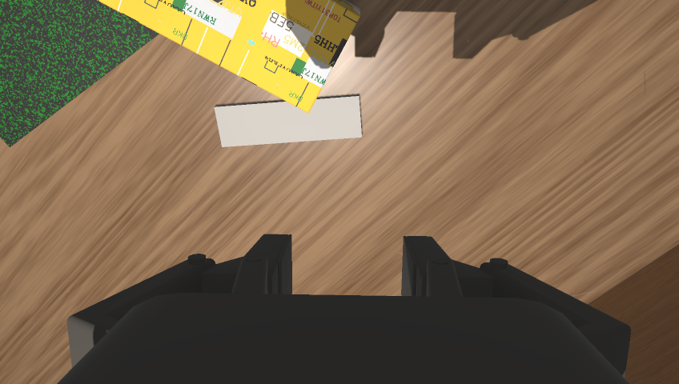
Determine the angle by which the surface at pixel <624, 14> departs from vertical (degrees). 90
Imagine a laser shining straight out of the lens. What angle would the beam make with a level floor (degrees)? 65
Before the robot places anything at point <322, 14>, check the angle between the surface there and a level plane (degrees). 0
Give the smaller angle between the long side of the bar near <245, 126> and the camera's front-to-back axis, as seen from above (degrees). 80
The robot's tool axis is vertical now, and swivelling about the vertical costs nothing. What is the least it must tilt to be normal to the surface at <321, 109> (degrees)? 0
